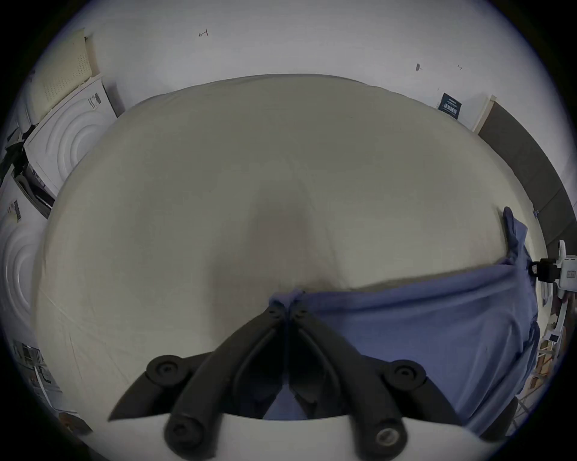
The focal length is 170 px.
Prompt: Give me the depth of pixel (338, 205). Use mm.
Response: 163

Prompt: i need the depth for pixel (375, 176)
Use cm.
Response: 18.5

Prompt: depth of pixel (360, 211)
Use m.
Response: 0.159

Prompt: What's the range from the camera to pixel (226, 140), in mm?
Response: 219

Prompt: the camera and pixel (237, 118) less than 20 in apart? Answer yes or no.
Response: Yes

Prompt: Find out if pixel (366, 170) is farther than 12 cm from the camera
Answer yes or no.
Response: Yes

